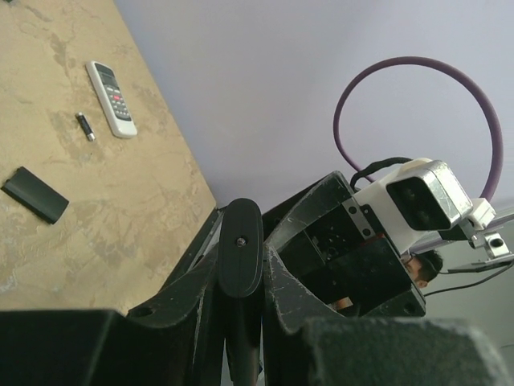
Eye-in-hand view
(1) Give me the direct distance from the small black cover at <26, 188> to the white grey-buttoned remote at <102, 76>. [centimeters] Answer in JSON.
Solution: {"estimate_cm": 27.2}
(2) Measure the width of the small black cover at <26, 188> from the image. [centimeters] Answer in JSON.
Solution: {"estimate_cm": 3.4}
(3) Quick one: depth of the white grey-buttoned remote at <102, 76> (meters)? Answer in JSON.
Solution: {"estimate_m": 0.525}
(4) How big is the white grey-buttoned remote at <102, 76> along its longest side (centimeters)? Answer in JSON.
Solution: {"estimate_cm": 13.6}
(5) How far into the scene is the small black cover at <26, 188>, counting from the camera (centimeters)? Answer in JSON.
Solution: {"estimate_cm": 33.4}
